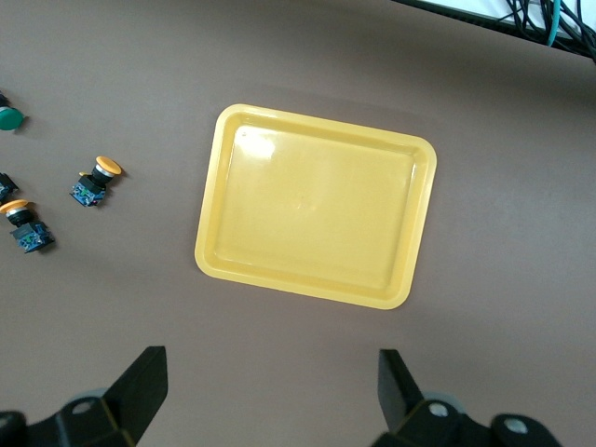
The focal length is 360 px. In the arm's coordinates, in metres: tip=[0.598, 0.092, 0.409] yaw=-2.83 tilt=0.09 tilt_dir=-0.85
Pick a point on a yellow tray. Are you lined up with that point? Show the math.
Yellow tray: pixel (315, 202)
Going straight down, the gripper lands at: (300, 252)
Offset right in the image ~ 0.024 m
Offset up in the image ~ 0.079 m
Image right, in the arm's axes = (cos(yaw), sin(yaw)) = (cos(-2.83), sin(-2.83)) = (-0.952, -0.307)
Image up, in the arm's axes = (-sin(yaw), cos(yaw)) = (0.307, -0.952)
Move = offset right * image right + offset up * image up = 0.024 * (-0.952, -0.307) + 0.079 * (0.307, -0.952) = (0.001, -0.083) m
Target = tip + move = (0.598, 0.092) + (0.001, -0.083) = (0.599, 0.009) m
Length of the move = sqrt(0.001**2 + (-0.083)**2) = 0.083 m
Lined up (within 0.02 m)? 0.083 >= 0.02, so no
